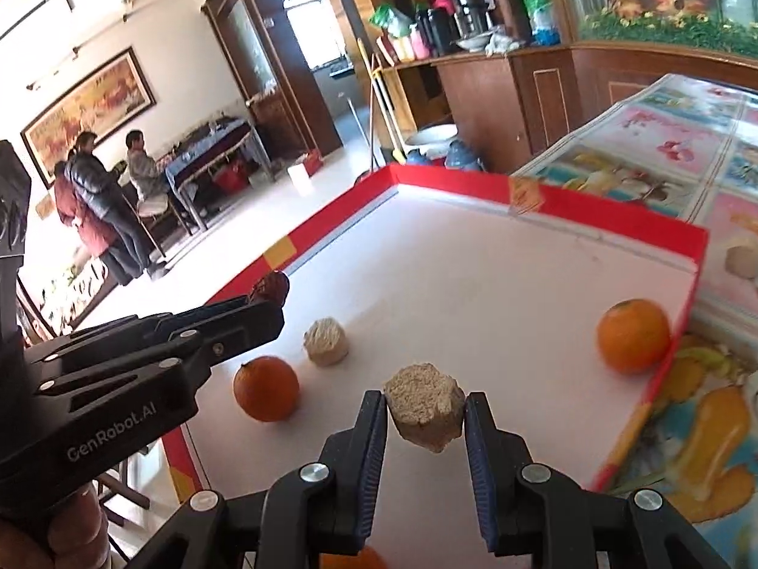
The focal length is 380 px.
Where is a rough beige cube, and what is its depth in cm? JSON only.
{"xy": [425, 406], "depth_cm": 11.1}
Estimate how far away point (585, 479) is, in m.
0.113
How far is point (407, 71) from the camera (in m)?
1.668
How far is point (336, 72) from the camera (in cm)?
362.0
